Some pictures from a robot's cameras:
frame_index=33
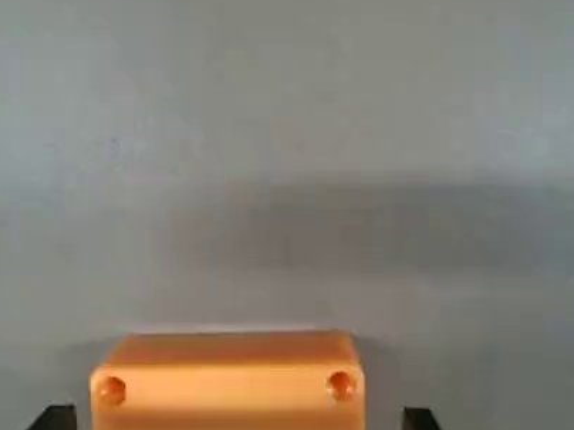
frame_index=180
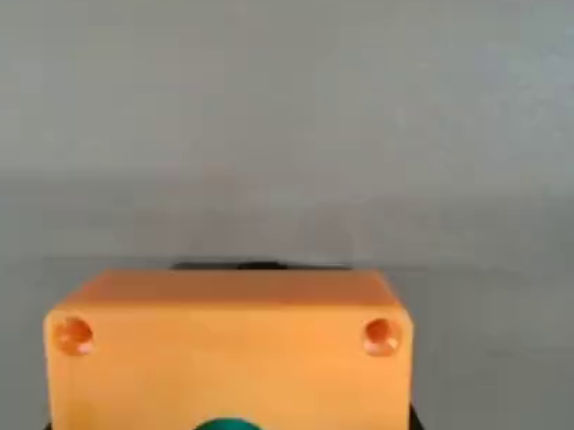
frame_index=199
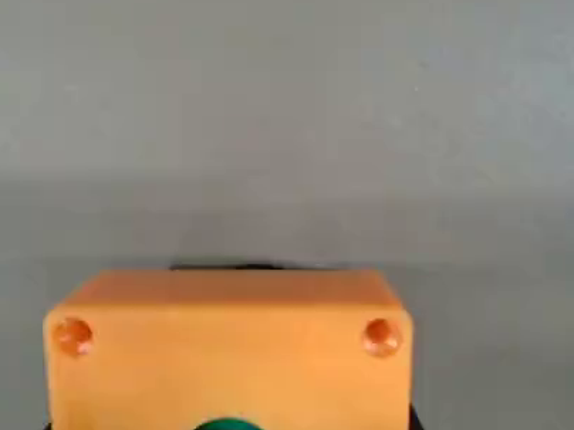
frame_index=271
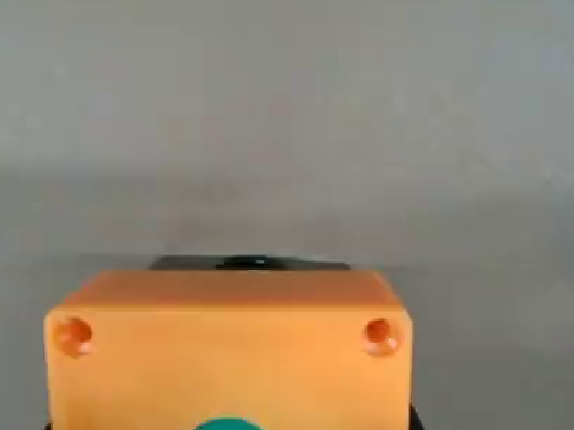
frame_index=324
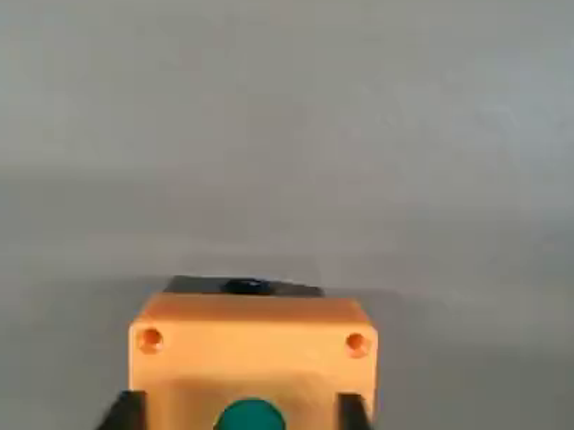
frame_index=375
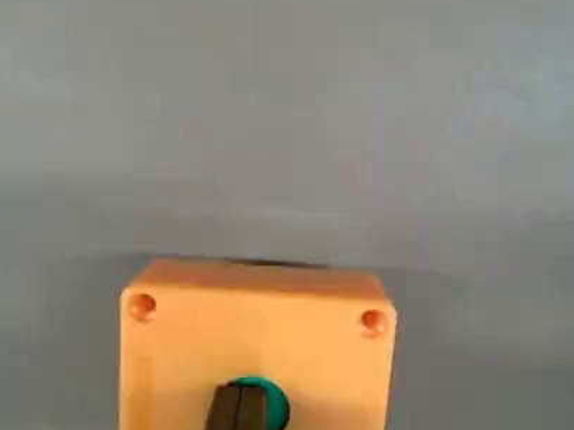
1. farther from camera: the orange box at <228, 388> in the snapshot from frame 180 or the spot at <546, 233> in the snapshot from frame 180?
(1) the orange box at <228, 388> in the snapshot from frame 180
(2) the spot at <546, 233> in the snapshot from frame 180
2
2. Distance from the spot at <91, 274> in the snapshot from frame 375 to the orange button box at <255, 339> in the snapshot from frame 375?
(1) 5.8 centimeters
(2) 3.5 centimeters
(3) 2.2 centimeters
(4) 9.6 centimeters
4
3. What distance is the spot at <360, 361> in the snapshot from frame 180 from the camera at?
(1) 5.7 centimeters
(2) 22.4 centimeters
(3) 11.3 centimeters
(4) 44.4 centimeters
3
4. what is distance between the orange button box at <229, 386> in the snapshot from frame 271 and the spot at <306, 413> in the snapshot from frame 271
1.7 centimeters
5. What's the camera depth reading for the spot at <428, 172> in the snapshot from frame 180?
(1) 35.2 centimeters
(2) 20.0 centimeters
2
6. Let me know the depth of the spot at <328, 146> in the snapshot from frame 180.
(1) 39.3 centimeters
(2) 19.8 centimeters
2
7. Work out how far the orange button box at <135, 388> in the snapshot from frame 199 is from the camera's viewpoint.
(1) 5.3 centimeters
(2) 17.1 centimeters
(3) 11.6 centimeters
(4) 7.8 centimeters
3
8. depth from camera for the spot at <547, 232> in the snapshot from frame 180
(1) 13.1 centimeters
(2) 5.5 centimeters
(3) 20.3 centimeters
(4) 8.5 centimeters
3
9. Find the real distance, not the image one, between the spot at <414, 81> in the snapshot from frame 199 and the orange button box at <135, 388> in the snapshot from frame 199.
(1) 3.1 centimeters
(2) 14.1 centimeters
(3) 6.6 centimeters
2
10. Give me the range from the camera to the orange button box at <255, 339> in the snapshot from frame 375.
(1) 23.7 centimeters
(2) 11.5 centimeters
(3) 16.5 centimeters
3
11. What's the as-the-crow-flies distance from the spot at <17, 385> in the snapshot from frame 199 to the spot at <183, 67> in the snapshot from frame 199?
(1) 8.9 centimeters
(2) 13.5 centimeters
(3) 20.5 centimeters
2
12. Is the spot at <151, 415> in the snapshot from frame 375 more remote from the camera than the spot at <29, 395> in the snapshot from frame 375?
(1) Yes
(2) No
2
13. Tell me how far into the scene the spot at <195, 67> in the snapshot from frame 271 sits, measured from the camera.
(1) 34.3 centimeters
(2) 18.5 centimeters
2
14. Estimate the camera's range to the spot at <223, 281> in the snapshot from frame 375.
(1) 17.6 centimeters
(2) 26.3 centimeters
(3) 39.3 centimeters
1
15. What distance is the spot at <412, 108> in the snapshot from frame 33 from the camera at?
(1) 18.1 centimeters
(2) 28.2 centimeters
1
